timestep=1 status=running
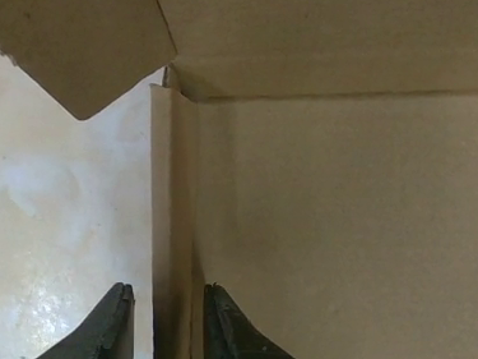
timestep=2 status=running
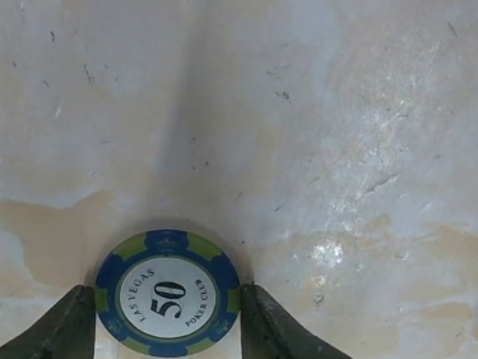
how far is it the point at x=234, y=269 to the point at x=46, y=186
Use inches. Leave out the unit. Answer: 2.1
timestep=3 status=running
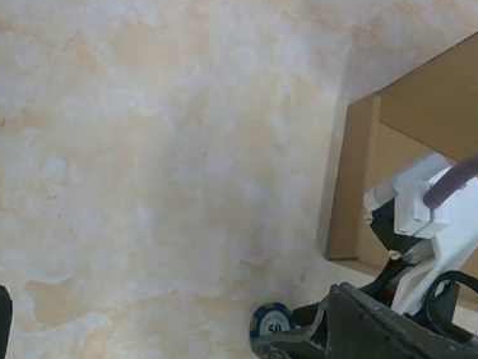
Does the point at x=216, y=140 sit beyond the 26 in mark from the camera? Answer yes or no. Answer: no
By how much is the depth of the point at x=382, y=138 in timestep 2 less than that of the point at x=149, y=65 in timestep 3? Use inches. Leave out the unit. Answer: 9.4
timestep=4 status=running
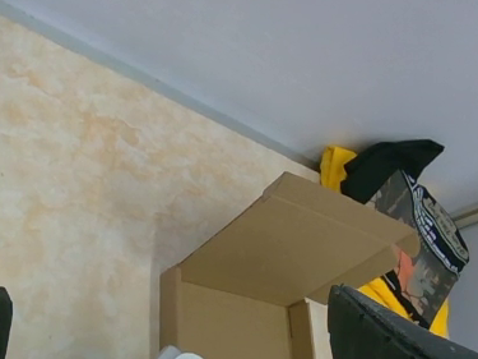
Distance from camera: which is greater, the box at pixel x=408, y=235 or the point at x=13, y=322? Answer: box at pixel x=408, y=235
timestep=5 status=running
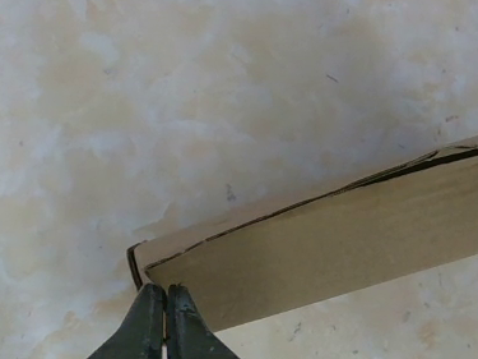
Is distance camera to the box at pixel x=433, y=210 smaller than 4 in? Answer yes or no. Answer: no
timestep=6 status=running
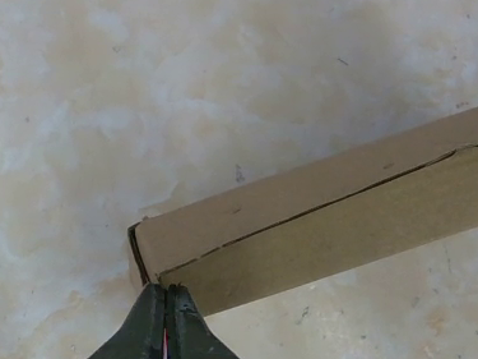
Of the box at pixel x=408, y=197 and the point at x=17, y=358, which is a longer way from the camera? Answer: point at x=17, y=358
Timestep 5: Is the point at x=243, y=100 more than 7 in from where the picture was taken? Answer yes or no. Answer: yes
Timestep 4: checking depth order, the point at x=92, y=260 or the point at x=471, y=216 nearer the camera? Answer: point at x=92, y=260
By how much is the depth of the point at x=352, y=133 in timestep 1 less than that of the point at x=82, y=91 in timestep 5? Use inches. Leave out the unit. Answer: 5.9
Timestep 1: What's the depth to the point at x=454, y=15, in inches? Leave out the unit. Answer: 4.6
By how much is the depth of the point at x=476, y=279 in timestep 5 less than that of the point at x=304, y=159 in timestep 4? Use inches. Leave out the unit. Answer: 22.5
